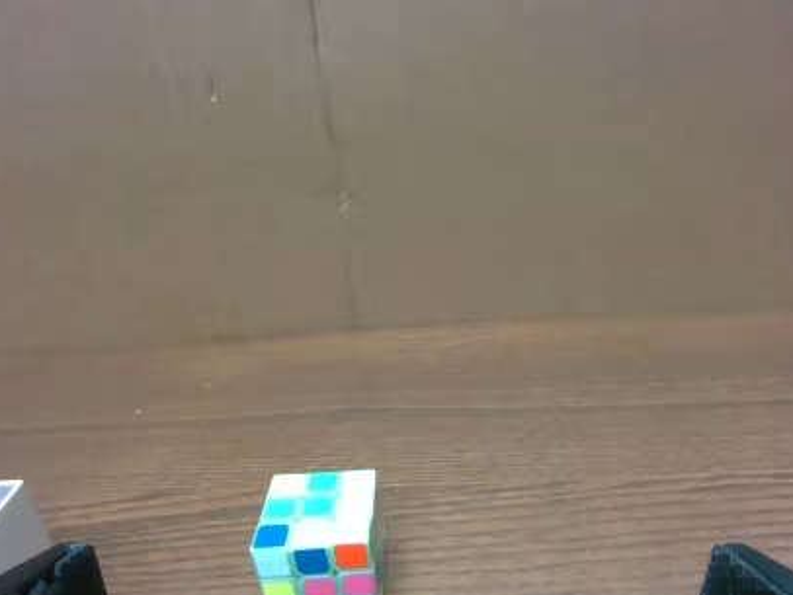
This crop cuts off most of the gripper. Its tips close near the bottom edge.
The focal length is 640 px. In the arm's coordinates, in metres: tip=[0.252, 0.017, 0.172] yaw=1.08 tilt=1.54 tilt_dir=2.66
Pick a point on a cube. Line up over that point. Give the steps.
Cube: at (317, 539)
Going straight down, the gripper lands: below the image
Gap right in the image ≈ -0.051 m
Gap up in the image ≈ 0.160 m
Image right, in the arm's axes = (cos(yaw), sin(yaw)) = (cos(1.08), sin(1.08)) = (0.471, 0.882)
Image up, in the arm's axes = (-sin(yaw), cos(yaw)) = (-0.882, 0.471)
Move = gap right × image right + gap up × image up = -0.051 × (0.471, 0.882) + 0.160 × (-0.882, 0.471) = (-0.165, 0.030) m
Goal = tip + move = (0.252, 0.017) + (-0.165, 0.030) = (0.087, 0.047) m
Length of the move = √((-0.165)² + 0.030²) = 0.168 m
Lined up before moving (within 0.02 m)? 0.168 ≥ 0.02, so no
